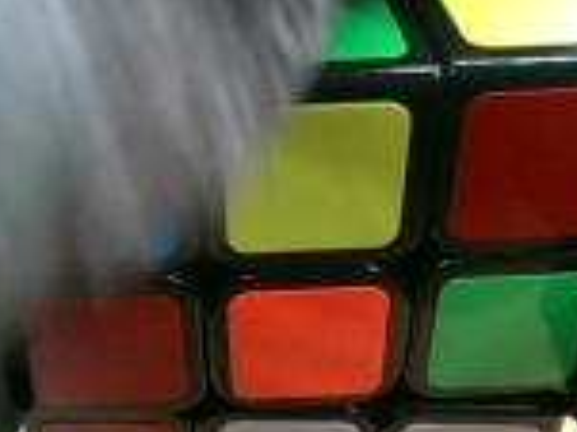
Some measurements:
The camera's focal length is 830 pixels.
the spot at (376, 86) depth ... 67 millimeters
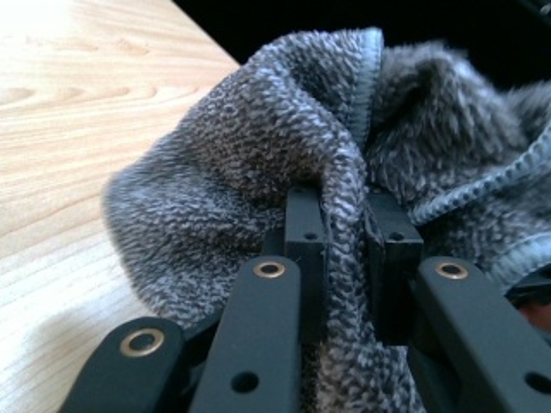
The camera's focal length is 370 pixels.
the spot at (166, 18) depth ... 504 millimeters
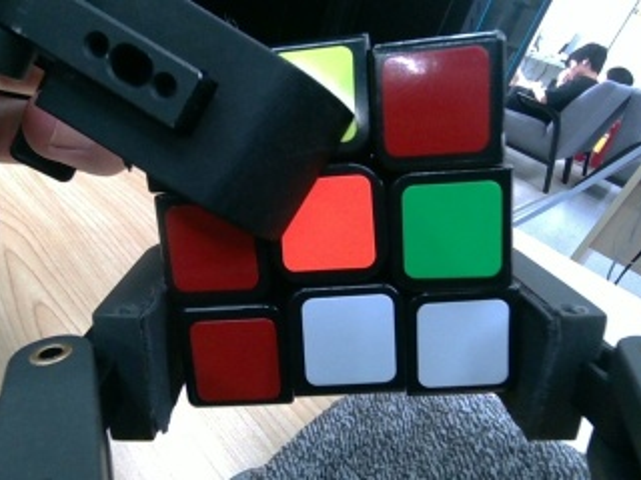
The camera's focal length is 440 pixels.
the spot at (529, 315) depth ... 73 millimeters
